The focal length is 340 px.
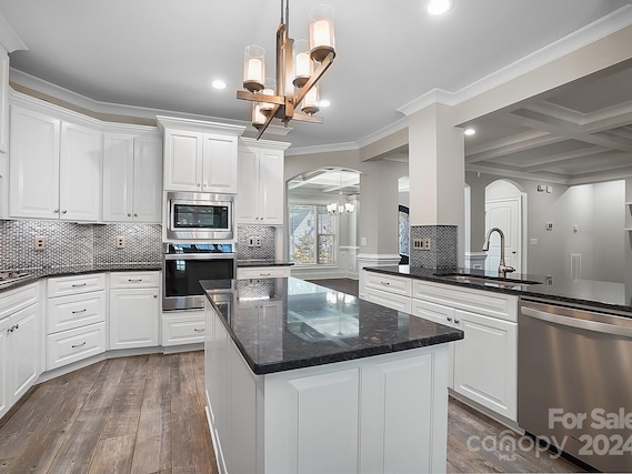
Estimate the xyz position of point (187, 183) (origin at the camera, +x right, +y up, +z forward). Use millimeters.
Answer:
(-1353, 557, 3480)

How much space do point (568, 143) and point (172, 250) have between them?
5.60 metres

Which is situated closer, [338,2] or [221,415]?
[221,415]

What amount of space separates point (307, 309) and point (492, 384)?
5.14ft

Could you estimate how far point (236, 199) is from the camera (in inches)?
147

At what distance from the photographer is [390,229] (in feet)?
16.7

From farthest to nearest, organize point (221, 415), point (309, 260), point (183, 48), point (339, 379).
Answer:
point (309, 260) > point (183, 48) > point (221, 415) > point (339, 379)

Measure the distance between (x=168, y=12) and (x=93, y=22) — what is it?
56cm

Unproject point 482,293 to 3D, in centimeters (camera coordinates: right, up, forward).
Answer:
(112, -38, 230)

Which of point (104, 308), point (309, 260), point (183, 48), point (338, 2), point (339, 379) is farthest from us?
point (309, 260)

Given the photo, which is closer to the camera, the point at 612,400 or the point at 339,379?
the point at 339,379

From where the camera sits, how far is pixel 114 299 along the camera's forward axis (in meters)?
3.31

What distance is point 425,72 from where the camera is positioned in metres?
2.93

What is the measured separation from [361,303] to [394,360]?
1.67ft

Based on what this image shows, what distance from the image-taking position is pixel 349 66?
111 inches

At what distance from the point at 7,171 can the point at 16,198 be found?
0.73 ft

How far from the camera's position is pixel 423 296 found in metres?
2.77

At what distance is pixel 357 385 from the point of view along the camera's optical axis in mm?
1039

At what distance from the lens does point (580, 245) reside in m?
7.51

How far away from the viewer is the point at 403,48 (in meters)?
2.55

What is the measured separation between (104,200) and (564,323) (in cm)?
394

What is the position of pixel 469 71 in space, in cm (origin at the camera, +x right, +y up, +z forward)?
(131, 142, 291)
